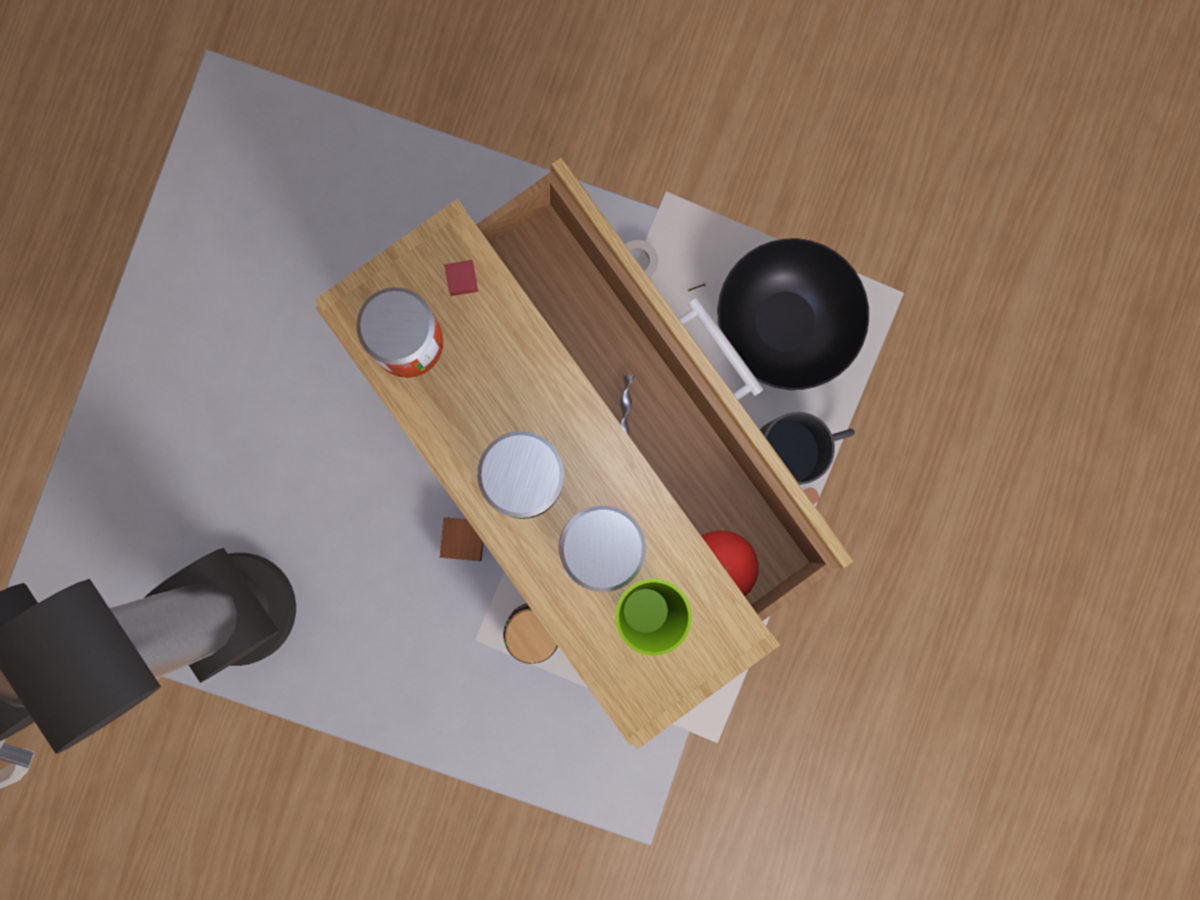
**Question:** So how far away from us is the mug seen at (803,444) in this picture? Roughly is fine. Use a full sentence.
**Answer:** The scene depth at the mug seen at (803,444) is 2.0m.

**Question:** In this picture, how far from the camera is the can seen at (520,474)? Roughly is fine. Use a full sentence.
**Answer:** The can seen at (520,474) has a depth from the camera of 1.3m.

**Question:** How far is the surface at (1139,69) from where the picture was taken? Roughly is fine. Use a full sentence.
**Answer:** The surface at (1139,69) sits 3.0m from the camera.

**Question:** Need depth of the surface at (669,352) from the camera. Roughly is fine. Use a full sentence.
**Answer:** The z-distance from the camera to the surface at (669,352) is 1.5m.

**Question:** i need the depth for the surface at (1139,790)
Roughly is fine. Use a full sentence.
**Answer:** The camera is separated from the surface at (1139,790) by 3.0m.

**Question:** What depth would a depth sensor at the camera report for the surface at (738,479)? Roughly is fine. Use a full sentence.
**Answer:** Measured from the camera, the surface at (738,479) is 1.6m away.

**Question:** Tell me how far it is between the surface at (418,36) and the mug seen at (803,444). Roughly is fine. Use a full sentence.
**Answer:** Measured point to point, the surface at (418,36) and the mug seen at (803,444) are 1.4m apart.

